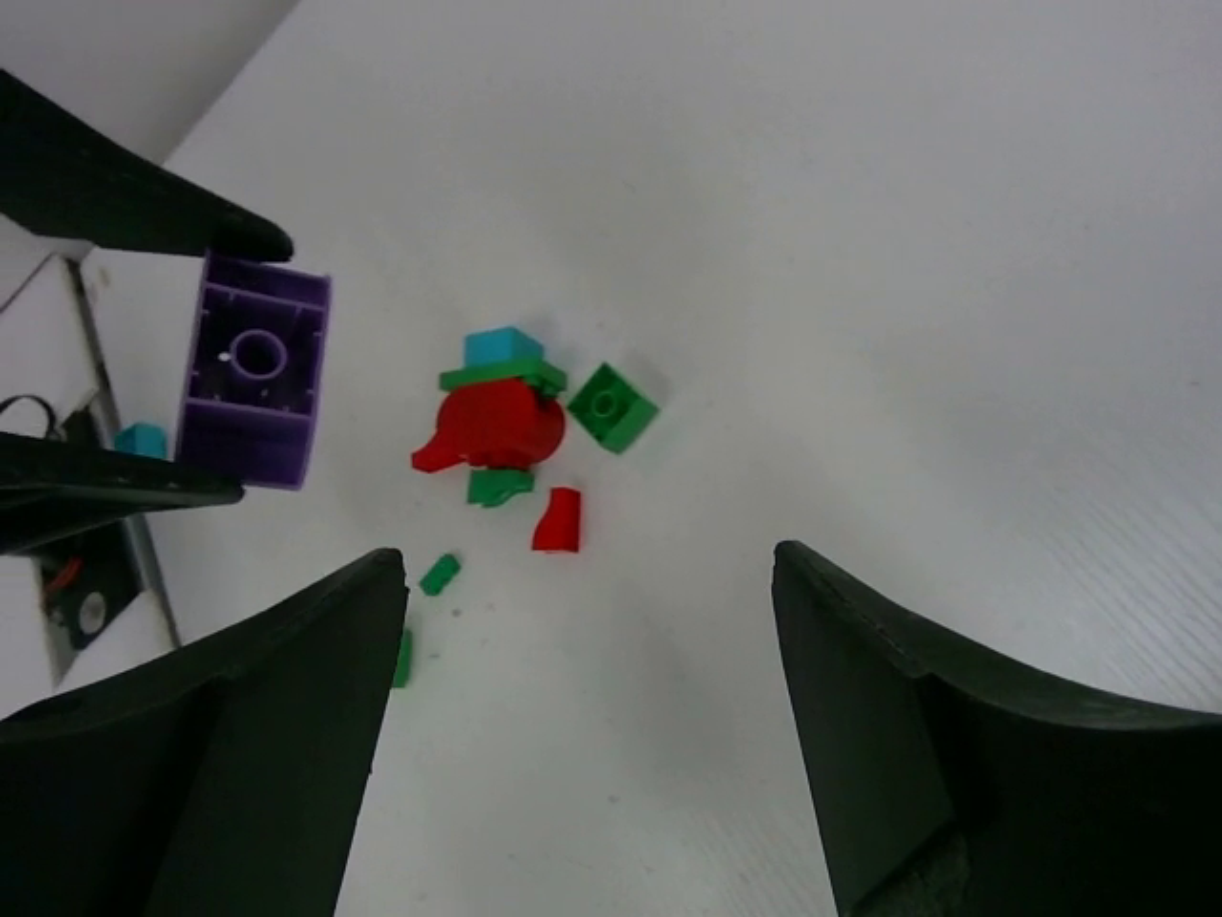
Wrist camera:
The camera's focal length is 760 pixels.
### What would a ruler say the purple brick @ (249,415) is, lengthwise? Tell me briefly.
Approximately 5.8 centimetres.

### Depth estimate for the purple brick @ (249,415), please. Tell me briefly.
It's about 19.0 centimetres away.

